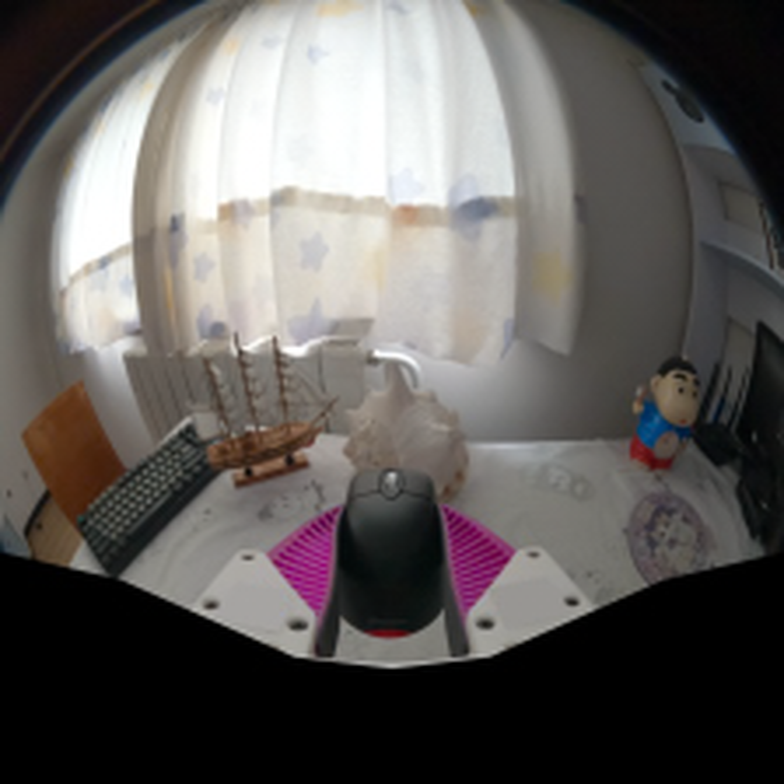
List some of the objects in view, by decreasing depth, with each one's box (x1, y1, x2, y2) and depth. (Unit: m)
white radiator: [122, 340, 420, 441]; 0.757 m
wooden model ship: [203, 336, 336, 486]; 0.431 m
large white seashell: [343, 364, 469, 504]; 0.392 m

